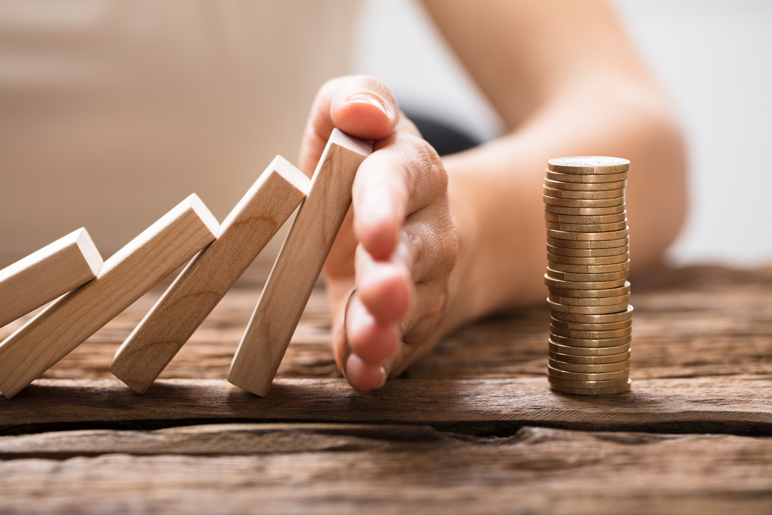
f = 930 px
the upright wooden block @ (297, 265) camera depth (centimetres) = 24.6
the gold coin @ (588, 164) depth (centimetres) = 24.6
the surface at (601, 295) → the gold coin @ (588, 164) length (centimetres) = 3.5
